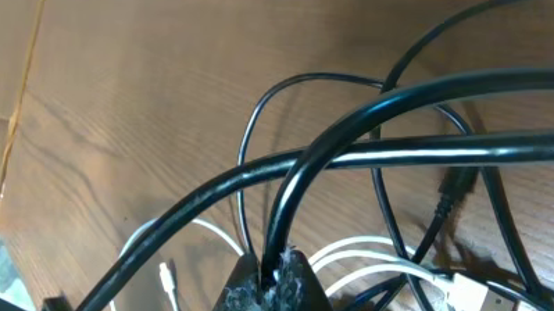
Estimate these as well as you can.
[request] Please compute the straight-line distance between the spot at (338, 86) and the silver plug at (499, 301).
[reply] They're about 14.4 cm apart.
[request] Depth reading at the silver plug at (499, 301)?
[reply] I'd say 20.1 cm.
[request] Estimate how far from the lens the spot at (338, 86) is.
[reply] Close to 27.9 cm.
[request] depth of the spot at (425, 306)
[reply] The camera is 22.1 cm from the spot at (425, 306).
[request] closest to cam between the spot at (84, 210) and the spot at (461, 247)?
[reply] I'd say the spot at (461, 247).
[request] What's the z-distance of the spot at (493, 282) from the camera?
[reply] Depth: 20.3 cm.
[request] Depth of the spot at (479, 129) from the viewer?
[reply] The camera is 21.6 cm from the spot at (479, 129).
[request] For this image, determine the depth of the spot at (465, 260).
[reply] 21.4 cm, roughly.
